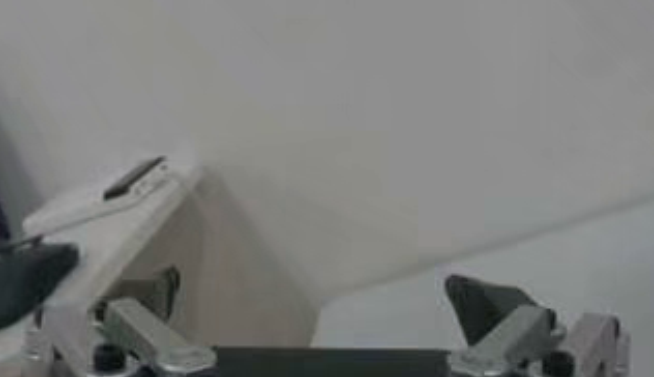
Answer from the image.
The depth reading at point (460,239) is 73.2 centimeters.
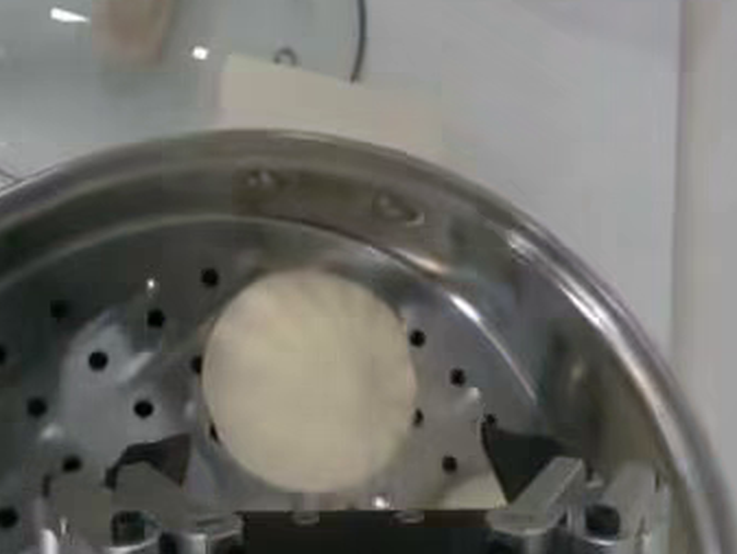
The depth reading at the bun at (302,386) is 24.4 centimeters.
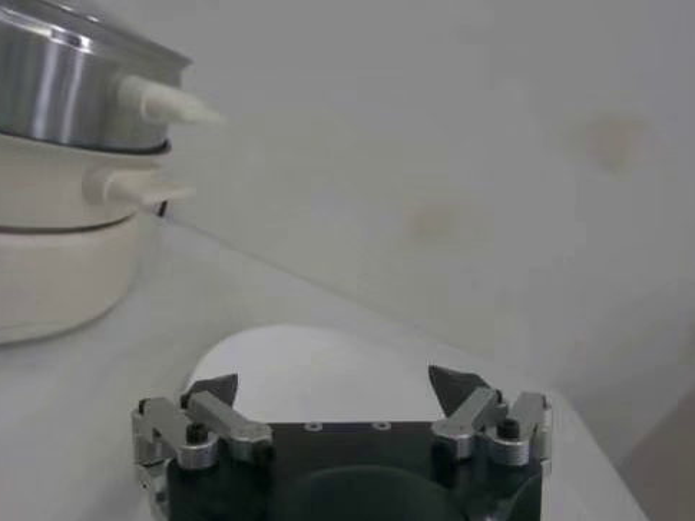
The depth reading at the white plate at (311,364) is 43.8 centimeters.
